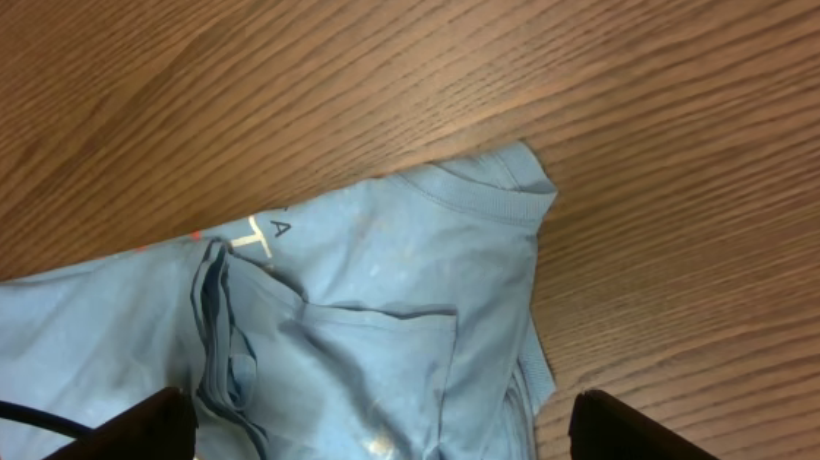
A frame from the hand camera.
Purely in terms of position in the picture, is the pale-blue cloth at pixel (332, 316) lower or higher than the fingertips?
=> higher
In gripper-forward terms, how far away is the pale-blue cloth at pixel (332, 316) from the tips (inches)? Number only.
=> 7.1
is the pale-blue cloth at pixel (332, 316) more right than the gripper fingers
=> no
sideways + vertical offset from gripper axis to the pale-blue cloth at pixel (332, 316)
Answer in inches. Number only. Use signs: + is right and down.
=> (-1.3, 3.8)
